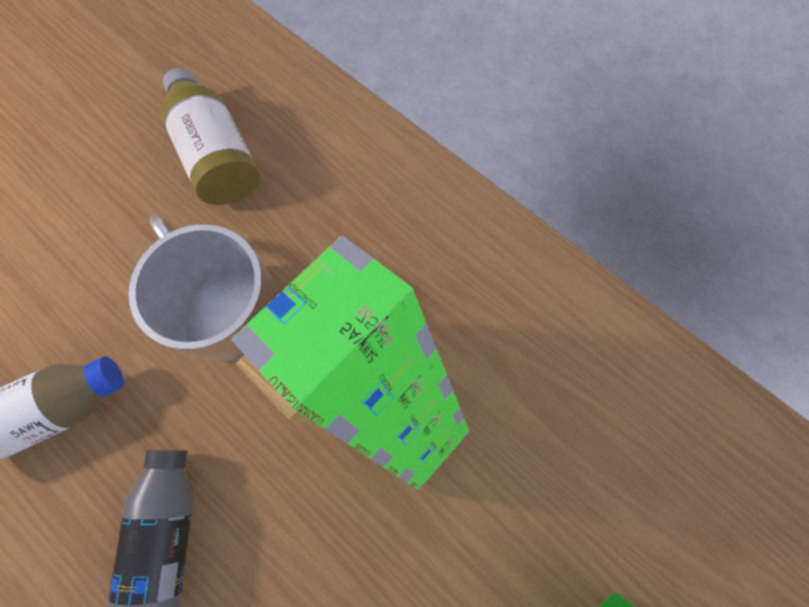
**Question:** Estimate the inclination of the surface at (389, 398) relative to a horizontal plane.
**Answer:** approx. 73°

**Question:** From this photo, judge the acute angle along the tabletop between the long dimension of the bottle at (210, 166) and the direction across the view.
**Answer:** approx. 62°

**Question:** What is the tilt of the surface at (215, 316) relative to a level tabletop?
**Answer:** approx. 0°

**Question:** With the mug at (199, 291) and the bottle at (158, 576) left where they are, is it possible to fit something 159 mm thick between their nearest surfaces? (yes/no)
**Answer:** no

